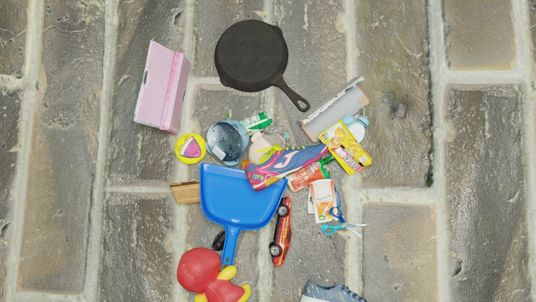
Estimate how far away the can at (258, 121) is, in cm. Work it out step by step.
Edge pixels: (245, 127), (270, 116)
Physical size ≈ 8.2 cm
Apparent size = √((270 − 245)² + (127 − 116)²) = 27 px
Focal length ≈ 380 px
Distance from the camera = focal length × physical size ÷ apparent size = 380 × 8.2 ÷ 27 = 115.4 cm
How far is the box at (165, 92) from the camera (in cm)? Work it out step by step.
Edge pixels: (172, 50), (154, 127)
Physical size ≈ 22.5 cm
Apparent size = √((172 − 154)² + (127 − 50)²) = 79 px
Distance from the camera = focal length × physical size ÷ apparent size = 380 × 22.5 ÷ 79 = 108.2 cm
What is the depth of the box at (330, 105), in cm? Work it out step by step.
Edge pixels: (304, 132), (363, 88)
Physical size ≈ 21.3 cm
Apparent size = √((363 − 304)² + (132 − 88)²) = 74 px
Distance from the camera = focal length × physical size ÷ apparent size = 380 × 21.3 ÷ 74 = 109.4 cm
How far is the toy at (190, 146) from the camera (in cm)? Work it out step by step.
Edge pixels: (174, 148), (206, 149)
Physical size ≈ 9.3 cm
Apparent size = √((206 − 174)² + (149 − 148)²) = 32 px
Distance from the camera = focal length × physical size ÷ apparent size = 380 × 9.3 ÷ 32 = 110.4 cm
